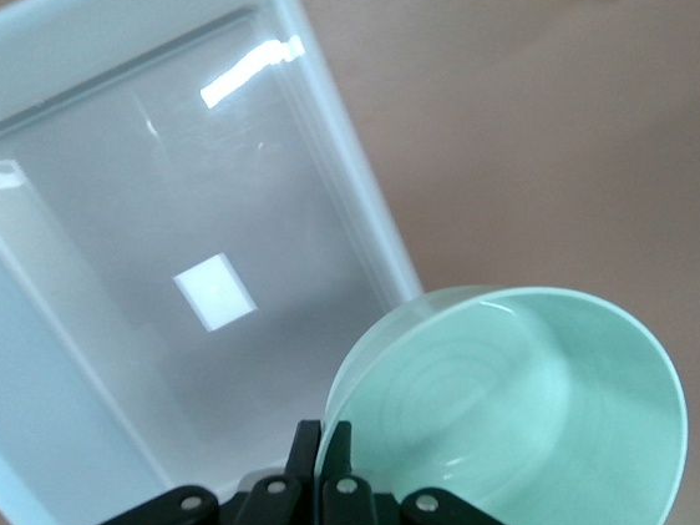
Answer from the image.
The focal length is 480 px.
Prompt: Find how much deeper the spot at pixel <663, 207> is than the spot at pixel <468, 1> in this image. Answer in centimetres. Digits only.
Response: 5.1

Prompt: is the spot at pixel <379, 445> nearer to camera compared to the spot at pixel <160, 490>
Return a boolean.
Response: True

Prompt: Determine whether the spot at pixel <669, 11> is positioned at a distance of less than 59 centimetres from the camera. Return a boolean.
Response: True

Prompt: The spot at pixel <512, 379> is how far from the camera, in centimetres? Digits only.
Response: 20.1

